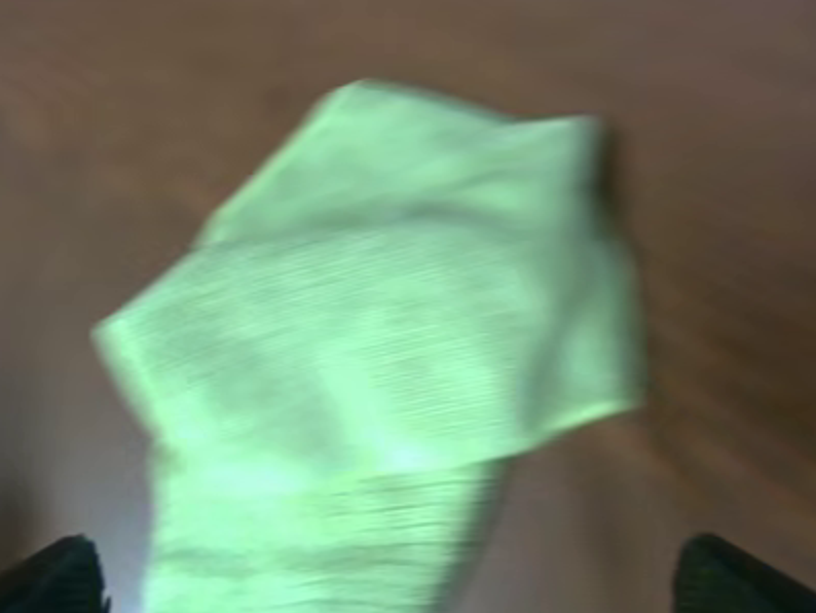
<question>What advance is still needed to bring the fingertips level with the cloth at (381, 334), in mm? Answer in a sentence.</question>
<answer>Projected onto the approach axis, the distance from the fingertips to the cloth at (381, 334) comes to 153 millimeters.</answer>
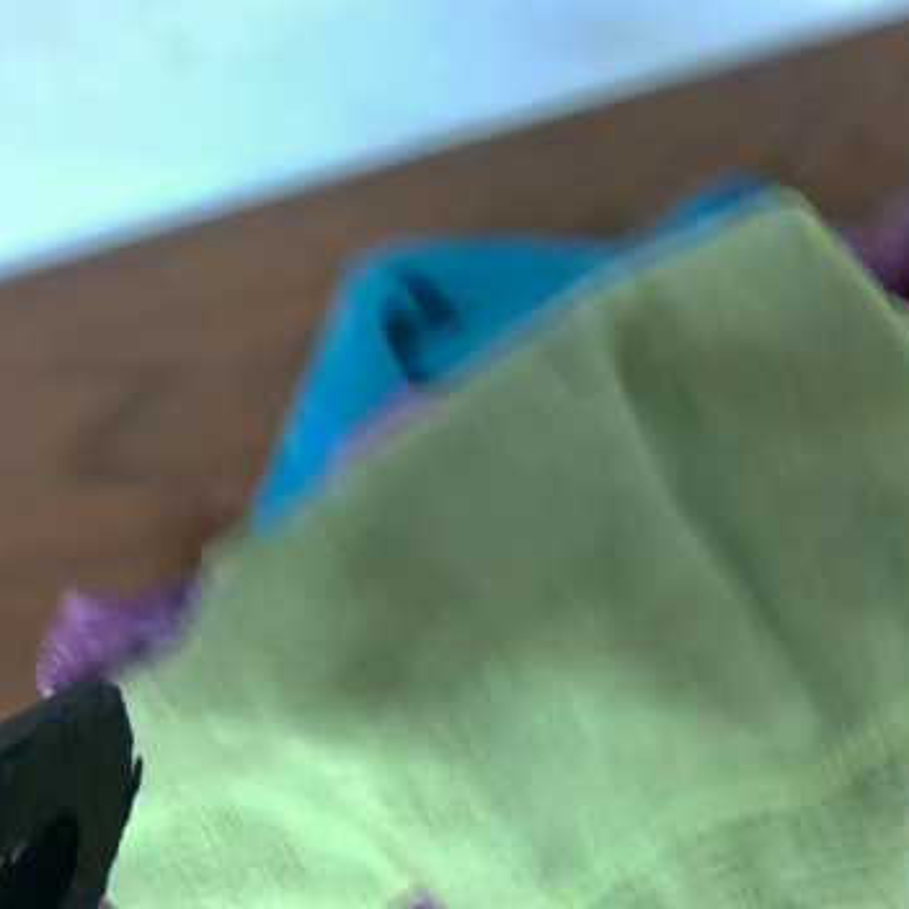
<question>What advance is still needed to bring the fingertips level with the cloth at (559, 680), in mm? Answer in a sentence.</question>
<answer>Projected onto the approach axis, the distance from the fingertips to the cloth at (559, 680) comes to 63 millimeters.</answer>
